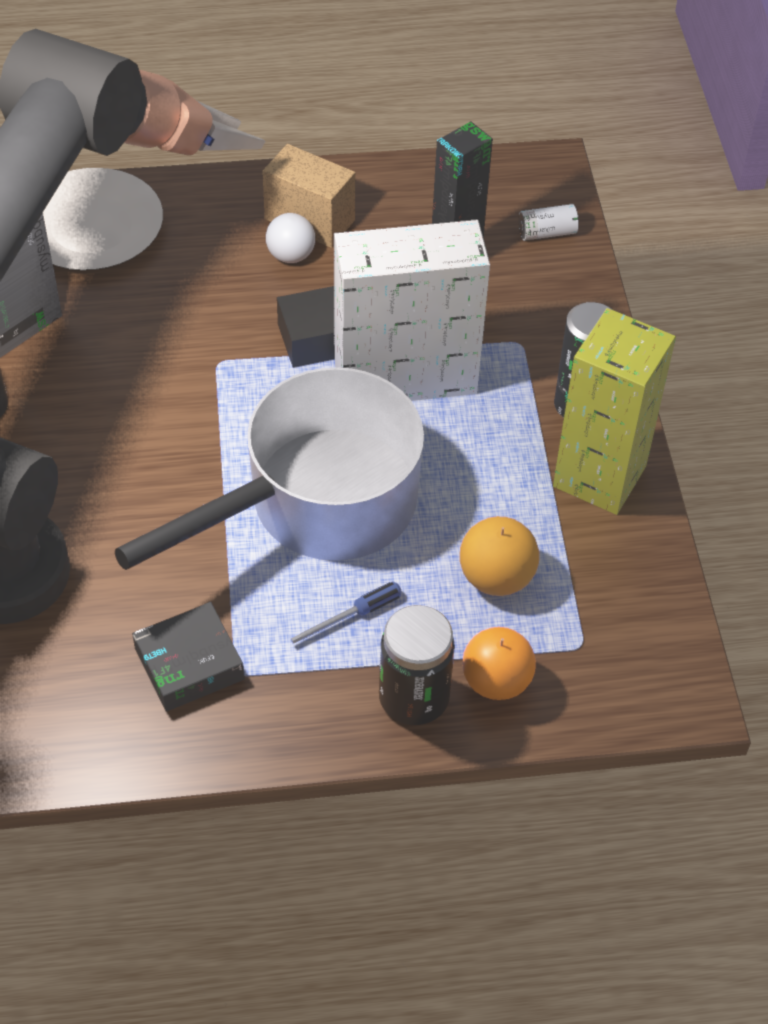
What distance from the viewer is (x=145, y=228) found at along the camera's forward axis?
195.9 centimetres

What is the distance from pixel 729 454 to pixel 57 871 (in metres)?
1.16

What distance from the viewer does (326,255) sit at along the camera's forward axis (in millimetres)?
1956

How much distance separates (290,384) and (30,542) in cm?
29.9

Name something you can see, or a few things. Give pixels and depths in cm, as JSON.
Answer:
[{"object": "ball", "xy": [290, 238], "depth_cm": 190.5}]

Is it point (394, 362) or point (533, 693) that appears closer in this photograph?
point (533, 693)

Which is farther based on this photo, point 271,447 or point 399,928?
point 399,928

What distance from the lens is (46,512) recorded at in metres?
1.60

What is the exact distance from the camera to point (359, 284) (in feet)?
5.50

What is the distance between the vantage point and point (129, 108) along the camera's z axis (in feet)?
5.32

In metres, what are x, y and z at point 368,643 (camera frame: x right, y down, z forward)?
(-0.015, 0.125, 1.650)

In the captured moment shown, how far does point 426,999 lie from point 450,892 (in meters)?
0.14

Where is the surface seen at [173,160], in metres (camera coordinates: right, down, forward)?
(-0.361, -0.603, 2.990)

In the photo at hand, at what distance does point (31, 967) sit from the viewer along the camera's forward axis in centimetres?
213.2

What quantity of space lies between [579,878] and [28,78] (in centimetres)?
121.5

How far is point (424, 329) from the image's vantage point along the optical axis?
5.713 ft

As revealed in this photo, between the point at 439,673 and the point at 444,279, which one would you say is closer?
the point at 439,673

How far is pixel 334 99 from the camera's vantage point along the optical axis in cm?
309.3
